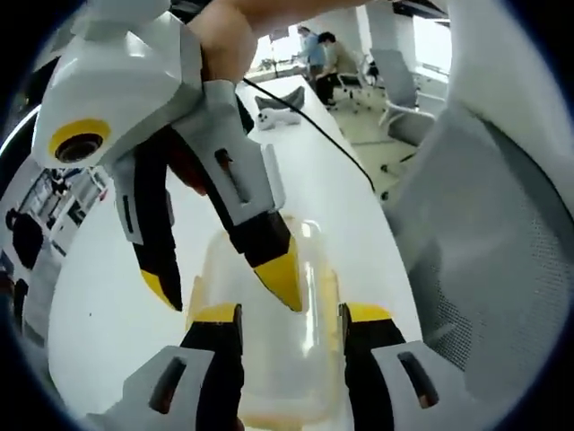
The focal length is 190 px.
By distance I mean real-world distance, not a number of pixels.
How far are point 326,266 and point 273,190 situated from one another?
15.6 centimetres

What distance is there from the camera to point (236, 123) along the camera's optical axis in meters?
0.073

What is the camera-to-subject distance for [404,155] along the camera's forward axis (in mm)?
1448

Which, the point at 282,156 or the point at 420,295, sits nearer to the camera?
the point at 420,295

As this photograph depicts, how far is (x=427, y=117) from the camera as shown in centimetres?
65.3

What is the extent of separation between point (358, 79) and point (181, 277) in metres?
2.429

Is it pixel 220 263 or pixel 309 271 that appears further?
pixel 220 263

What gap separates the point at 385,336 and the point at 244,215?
8.2 cm

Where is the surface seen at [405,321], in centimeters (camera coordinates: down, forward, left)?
(11.0, 14.9, -11.9)

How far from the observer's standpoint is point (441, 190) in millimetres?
162

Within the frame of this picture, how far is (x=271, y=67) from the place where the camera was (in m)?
3.018

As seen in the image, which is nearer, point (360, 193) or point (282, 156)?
point (360, 193)

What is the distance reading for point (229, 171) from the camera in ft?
0.259

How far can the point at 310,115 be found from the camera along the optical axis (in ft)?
1.774

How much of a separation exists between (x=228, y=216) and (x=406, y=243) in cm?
22.9

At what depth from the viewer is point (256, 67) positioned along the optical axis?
3.422m

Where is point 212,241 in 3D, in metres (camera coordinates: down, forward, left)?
(0.039, 0.267, 0.120)
